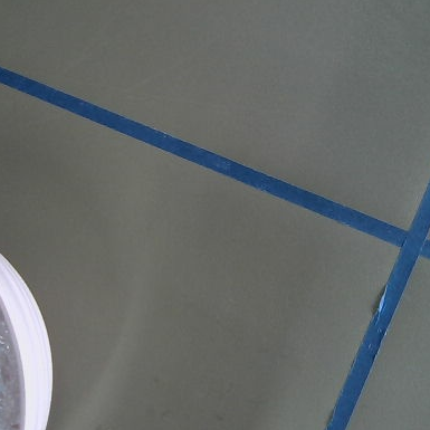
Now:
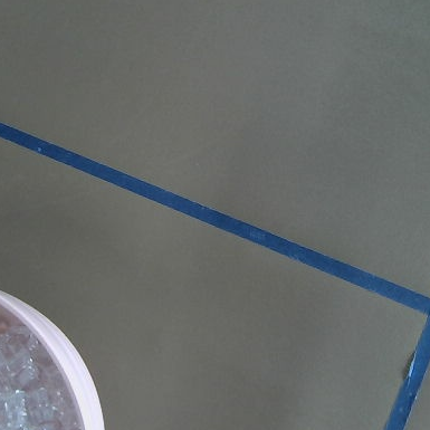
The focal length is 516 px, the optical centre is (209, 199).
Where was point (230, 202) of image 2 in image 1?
[193, 130]
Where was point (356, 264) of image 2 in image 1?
[326, 194]
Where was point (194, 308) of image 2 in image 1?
[154, 242]
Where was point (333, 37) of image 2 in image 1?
out of view
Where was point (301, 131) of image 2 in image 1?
[270, 53]
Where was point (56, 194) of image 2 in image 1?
[9, 123]
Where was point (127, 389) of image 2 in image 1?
[83, 326]
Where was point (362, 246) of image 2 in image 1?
[332, 175]
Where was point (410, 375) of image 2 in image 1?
[380, 311]
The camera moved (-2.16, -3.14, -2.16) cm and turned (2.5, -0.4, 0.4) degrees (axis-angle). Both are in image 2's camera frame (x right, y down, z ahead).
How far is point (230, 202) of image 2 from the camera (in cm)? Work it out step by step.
Match in image 1: (193, 130)
Lens distortion: small
With the camera's turn undone = (193, 130) rotated by (-2.5, 0.4, -0.4) degrees = (196, 153)
Parallax in y = 153 - 202 = -49 px
Pixels from centre = 153 - 199 = -46 px
Depth = (focal length · move down - pixels from centre · move ahead) / parallax = (516 · (-3.14) - (-46) · (-2.16)) / (-49) = (-1620.24 - 99.36) / (-49) = -1719.6 / (-49) = 35.1 cm
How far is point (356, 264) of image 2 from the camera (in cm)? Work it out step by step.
Match in image 1: (326, 194)
Lens distortion: small
With the camera's turn undone = (326, 194) rotated by (-2.5, 0.4, -0.4) degrees = (330, 216)
Parallax in y = 216 - 264 = -48 px
Pixels from centre = 216 - 199 = 17 px
Depth = (focal length · move down - pixels from centre · move ahead) / parallax = (516 · (-3.14) - 17 · (-2.16)) / (-48) = (-1620.24 - (-36.72)) / (-48) = -1583.52 / (-48) = 33.0 cm
